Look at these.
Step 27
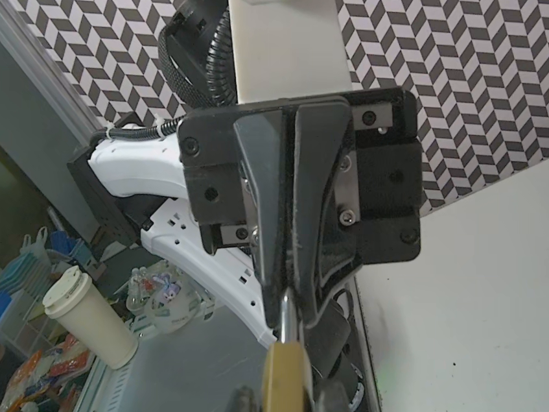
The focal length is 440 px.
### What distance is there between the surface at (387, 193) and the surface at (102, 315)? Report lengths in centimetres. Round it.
About 77cm

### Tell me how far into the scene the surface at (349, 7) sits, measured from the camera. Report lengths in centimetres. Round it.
About 62cm

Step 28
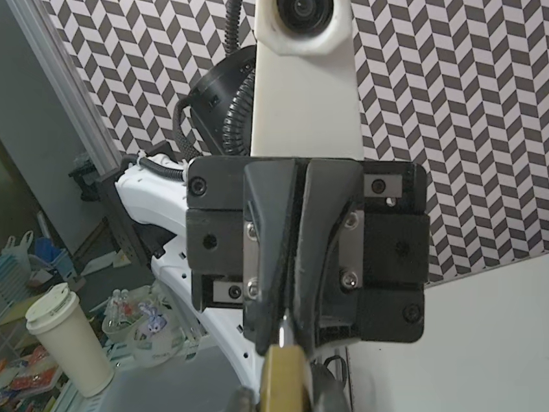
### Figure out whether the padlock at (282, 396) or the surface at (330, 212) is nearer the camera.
The padlock at (282, 396)

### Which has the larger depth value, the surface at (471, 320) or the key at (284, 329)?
The surface at (471, 320)

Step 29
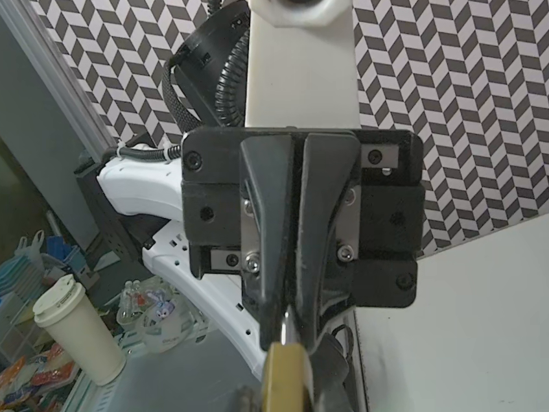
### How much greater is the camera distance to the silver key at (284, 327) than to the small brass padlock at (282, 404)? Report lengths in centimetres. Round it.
About 2cm

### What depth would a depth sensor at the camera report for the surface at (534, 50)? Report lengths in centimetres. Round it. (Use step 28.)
About 62cm

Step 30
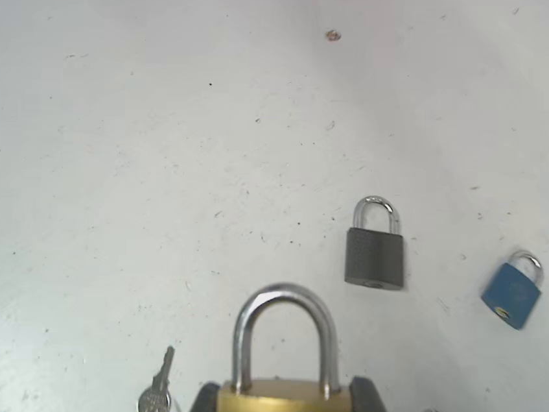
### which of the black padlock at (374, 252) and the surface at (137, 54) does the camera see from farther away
The surface at (137, 54)

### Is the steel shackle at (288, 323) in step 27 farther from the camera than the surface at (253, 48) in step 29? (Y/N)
N

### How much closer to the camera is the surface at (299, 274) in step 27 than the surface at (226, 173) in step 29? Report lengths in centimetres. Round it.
7cm

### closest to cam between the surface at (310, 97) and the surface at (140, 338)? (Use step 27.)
The surface at (310, 97)

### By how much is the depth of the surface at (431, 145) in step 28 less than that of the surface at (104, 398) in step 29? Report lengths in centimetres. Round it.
11cm

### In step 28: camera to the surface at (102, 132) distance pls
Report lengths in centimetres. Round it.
About 72cm

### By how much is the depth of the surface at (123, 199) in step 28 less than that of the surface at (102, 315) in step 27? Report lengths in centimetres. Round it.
34cm

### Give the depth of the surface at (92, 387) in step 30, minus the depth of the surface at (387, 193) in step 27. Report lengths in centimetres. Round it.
3cm

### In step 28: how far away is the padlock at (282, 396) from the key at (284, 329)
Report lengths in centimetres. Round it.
About 2cm

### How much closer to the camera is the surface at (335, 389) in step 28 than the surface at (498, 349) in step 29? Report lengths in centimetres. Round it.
44cm

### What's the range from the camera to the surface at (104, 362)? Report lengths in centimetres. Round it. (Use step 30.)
About 22cm

